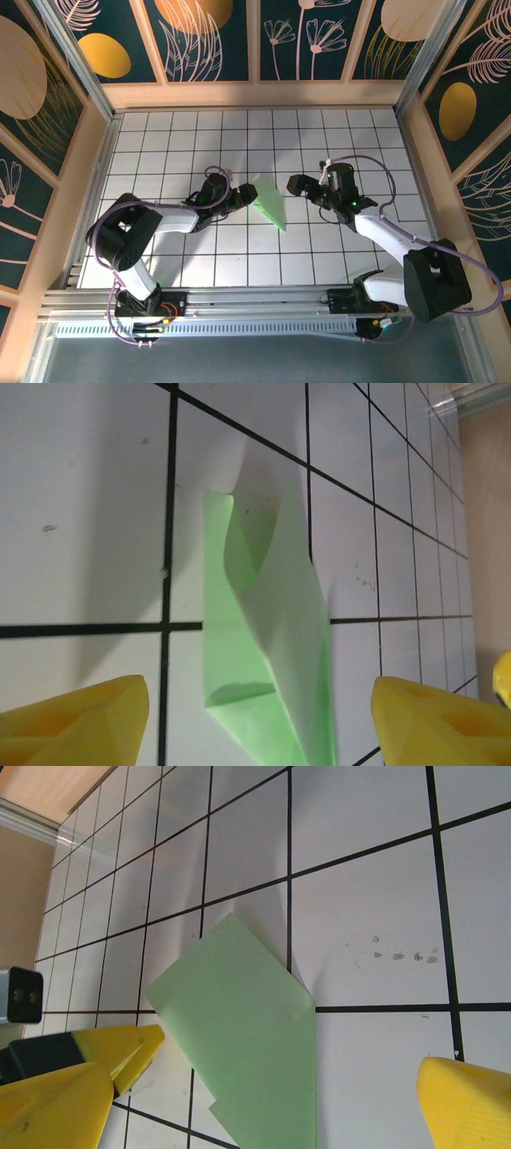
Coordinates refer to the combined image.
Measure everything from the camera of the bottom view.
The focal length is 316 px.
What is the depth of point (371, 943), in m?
0.191
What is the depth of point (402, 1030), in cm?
17.1
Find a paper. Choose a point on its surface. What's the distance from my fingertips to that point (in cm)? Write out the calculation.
Where the fingertips would meet: pixel (262, 1076), depth ≈ 9.3 cm
Paper: pixel (247, 1038), depth ≈ 22.4 cm
Ahead = object depth - fingertip depth = 22.4 - 9.3 = 13.1 cm
Right of the fingertips ≈ -0.7 cm
Down from the fingertips ≈ 2.0 cm
Straight-line distance = √(ahead² + right² + down²) = √(13.1² + (-0.7)² + 2.0²) = 13.3 cm
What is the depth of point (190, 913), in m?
0.315
